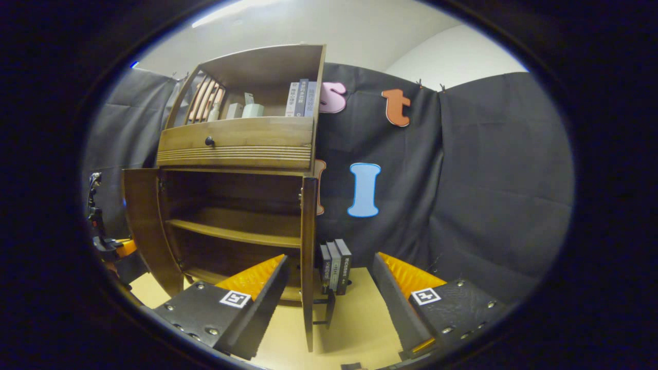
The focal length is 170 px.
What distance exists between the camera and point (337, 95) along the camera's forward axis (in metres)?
0.678

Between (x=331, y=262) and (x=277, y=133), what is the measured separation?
51.7 cm

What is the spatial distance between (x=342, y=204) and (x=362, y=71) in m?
0.833

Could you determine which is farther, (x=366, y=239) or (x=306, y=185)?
(x=366, y=239)

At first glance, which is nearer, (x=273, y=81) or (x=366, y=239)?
(x=273, y=81)

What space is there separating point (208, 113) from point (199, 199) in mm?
446

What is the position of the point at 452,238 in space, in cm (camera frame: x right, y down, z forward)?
(59.2, 27.3, 58.2)

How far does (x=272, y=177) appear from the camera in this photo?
0.655 meters

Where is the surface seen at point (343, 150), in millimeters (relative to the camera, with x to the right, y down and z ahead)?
(68, -195, 710)

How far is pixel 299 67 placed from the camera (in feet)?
1.563

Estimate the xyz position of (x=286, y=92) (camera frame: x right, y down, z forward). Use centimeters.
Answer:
(-19.6, -50.4, 61.1)

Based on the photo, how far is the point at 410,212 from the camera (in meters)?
0.777

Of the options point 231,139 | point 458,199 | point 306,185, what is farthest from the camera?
point 458,199

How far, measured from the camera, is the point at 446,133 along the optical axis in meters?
0.673

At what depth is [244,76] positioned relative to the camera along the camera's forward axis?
50.2 centimetres

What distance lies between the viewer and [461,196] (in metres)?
0.575

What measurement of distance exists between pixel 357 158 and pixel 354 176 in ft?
0.303

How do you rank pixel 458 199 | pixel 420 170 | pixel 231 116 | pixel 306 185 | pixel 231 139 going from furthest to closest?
1. pixel 420 170
2. pixel 458 199
3. pixel 231 116
4. pixel 231 139
5. pixel 306 185

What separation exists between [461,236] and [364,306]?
55.0 cm

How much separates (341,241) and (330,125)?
0.578m

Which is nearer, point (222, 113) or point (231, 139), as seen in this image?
point (231, 139)

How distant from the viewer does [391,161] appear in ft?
2.432

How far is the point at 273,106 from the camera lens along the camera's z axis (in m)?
0.617
